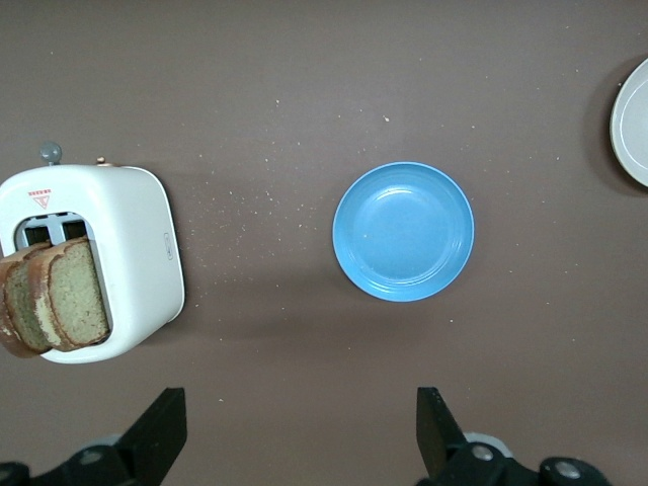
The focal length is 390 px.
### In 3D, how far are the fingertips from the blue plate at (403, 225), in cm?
42.9 cm.

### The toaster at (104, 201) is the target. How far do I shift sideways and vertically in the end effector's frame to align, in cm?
Left 22.9 cm / up 8.8 cm.

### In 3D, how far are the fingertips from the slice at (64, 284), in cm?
32.7 cm.

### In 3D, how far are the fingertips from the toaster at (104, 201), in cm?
36.0 cm.

